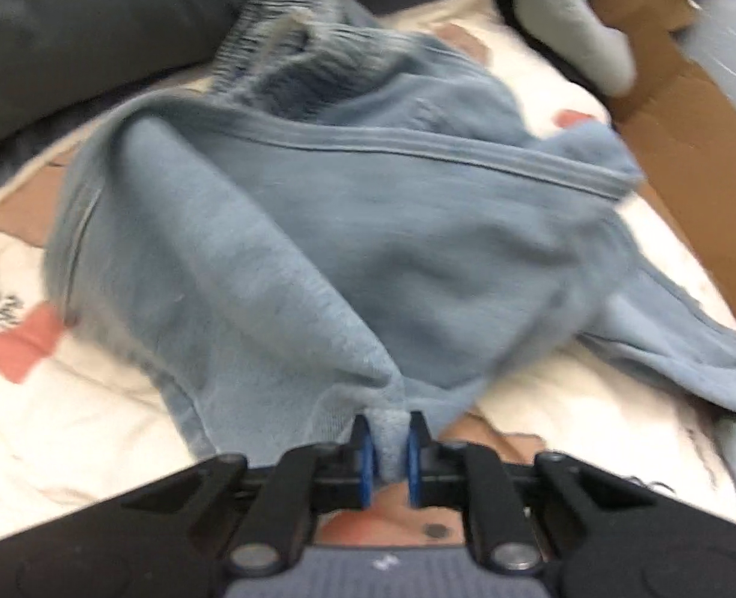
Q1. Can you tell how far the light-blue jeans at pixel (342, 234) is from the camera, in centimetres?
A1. It's about 18.5 cm away.

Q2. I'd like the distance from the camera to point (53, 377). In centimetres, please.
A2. I'd say 20.8 cm.

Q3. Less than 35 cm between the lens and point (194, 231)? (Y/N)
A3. Y

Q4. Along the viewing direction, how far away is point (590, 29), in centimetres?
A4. About 42.4 cm from the camera.

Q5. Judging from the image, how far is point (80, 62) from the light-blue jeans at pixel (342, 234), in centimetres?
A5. Around 23.7 cm.

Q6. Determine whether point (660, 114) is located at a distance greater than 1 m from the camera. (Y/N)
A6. N

